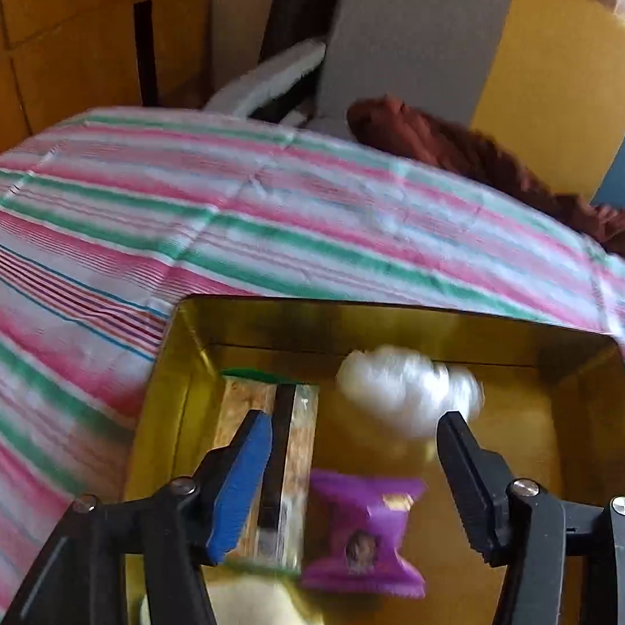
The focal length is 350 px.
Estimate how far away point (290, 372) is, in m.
0.20
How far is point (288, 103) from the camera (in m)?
0.76
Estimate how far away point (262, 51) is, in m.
0.73
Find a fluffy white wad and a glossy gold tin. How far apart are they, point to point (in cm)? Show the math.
Fluffy white wad: pixel (408, 387), depth: about 16.7 cm
Glossy gold tin: pixel (595, 381), depth: about 20.5 cm
Offset in the image plane: about 14.5 cm
Depth offset = 20.5 - 16.7 = 3.8 cm
Distance = sqrt(offset in the image plane^2 + depth offset^2) = sqrt(14.5^2 + 3.8^2) = 15.0 cm
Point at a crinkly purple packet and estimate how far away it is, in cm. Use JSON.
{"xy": [365, 537], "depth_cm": 13.2}
